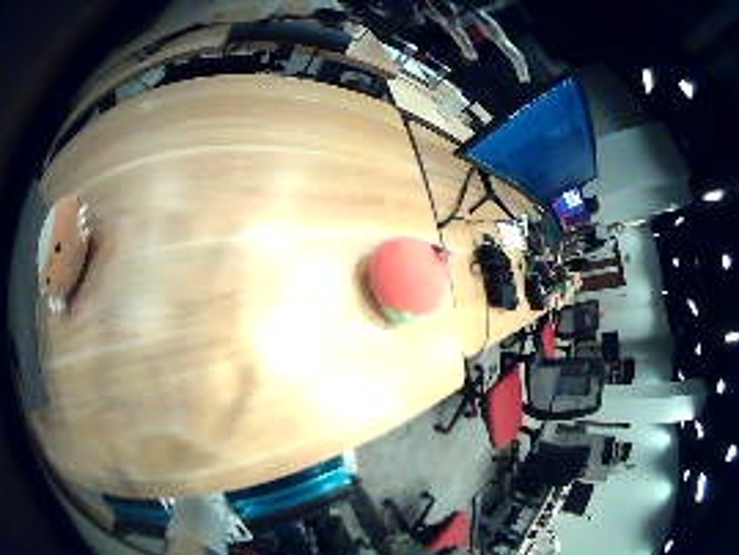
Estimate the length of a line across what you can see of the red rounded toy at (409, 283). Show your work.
Physical size: about 10.7 cm
Opposite edges: (398, 237), (417, 314)
Apparent size = sqrt((417 - 398)^2 + (314 - 237)^2) = 79 px
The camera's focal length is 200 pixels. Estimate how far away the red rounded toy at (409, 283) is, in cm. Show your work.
Distance = focal length * physical size / apparent size = 200 * 10.7 / 79 = 27.1 cm
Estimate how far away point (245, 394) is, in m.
0.209
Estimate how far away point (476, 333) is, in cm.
53.8
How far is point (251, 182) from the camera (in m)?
0.237
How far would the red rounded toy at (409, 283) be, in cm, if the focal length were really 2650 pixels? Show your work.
Distance = focal length * physical size / apparent size = 2650 * 10.7 / 79 = 358.9 cm
